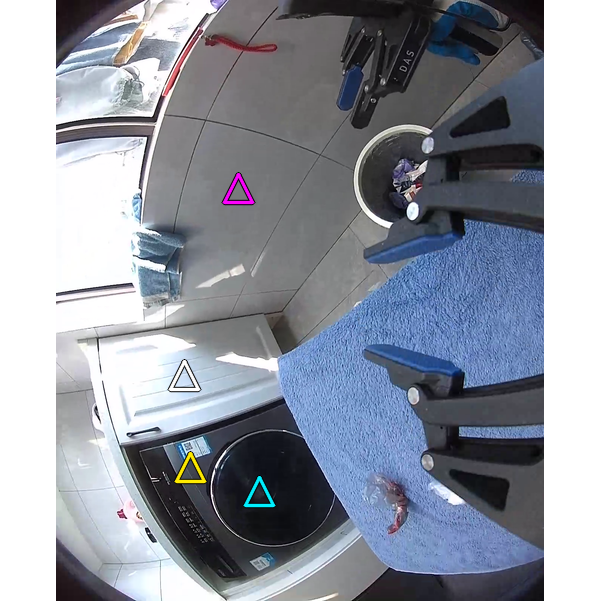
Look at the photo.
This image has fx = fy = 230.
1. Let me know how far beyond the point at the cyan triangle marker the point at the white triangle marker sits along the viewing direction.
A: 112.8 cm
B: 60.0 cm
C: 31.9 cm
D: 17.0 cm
D
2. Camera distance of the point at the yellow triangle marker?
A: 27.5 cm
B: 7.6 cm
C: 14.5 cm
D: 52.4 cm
D
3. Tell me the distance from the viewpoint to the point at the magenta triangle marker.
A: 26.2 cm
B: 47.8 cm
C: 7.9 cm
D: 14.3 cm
B
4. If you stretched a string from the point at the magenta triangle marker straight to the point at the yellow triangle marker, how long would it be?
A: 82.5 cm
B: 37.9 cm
A
